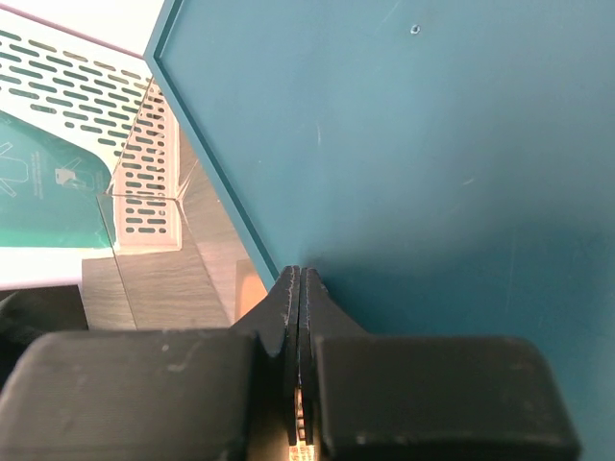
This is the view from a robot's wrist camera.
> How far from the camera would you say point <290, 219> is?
150 millimeters
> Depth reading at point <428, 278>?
114 millimeters
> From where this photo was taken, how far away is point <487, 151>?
102 millimeters
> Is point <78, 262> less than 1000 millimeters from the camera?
Yes
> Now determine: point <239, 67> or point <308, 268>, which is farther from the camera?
Point <239, 67>
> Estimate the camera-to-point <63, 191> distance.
481 millimeters
